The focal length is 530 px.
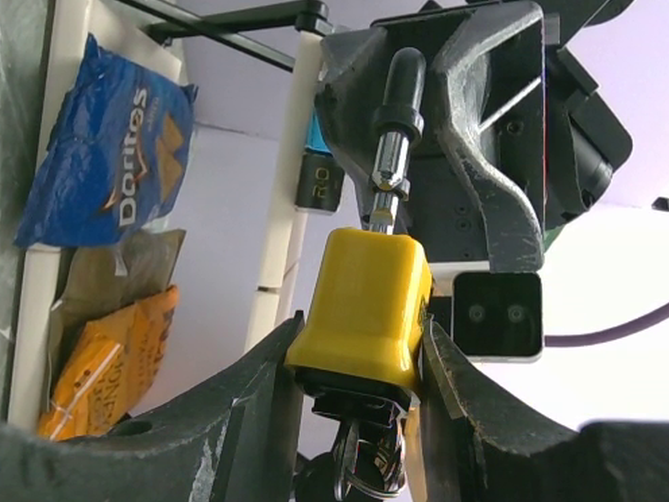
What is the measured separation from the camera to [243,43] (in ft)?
1.90

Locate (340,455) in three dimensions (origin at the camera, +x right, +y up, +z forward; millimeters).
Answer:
(1, -46, 118)

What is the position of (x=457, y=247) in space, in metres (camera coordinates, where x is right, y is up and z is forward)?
(0.053, 0.001, 0.225)

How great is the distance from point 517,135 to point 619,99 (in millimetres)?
817

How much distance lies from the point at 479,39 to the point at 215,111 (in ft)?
2.97

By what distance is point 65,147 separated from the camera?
0.44 metres

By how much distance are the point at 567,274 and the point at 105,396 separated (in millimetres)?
822

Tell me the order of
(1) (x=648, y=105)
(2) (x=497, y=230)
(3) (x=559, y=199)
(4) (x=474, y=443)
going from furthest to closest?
(1) (x=648, y=105) > (3) (x=559, y=199) > (2) (x=497, y=230) > (4) (x=474, y=443)

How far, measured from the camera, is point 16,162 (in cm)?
46.4

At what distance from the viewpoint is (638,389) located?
925mm

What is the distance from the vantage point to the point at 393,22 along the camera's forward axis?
18.5cm

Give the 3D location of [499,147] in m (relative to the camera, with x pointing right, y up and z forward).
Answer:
(0.060, 0.038, 0.190)

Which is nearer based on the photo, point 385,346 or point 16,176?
point 385,346

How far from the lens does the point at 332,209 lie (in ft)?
1.50

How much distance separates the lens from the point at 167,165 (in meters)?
0.63

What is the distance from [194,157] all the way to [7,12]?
1.925ft

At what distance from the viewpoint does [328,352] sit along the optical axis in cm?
11.2

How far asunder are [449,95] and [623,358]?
1.00 meters

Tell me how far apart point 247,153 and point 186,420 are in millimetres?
970

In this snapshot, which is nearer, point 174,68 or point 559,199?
point 559,199

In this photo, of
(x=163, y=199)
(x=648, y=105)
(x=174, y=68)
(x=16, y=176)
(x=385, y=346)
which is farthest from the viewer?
(x=648, y=105)

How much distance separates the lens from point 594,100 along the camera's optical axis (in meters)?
0.27

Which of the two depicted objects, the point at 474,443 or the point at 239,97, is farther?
the point at 239,97
